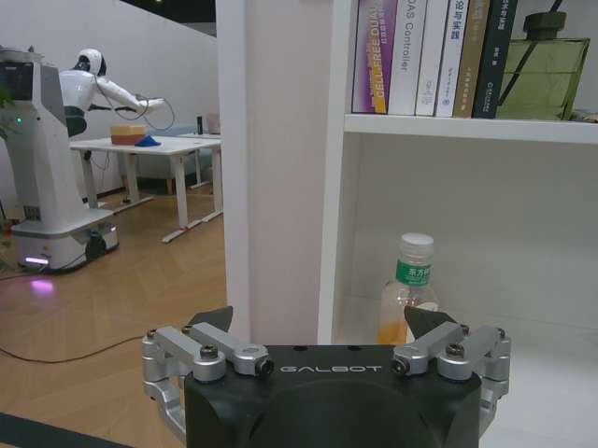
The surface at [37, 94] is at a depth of 6.7 feet.
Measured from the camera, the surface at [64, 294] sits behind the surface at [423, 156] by 5.0 feet.
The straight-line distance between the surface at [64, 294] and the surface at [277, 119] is 6.8 feet.
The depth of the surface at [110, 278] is 7.6 feet.
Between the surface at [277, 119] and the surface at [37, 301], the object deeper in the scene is the surface at [37, 301].
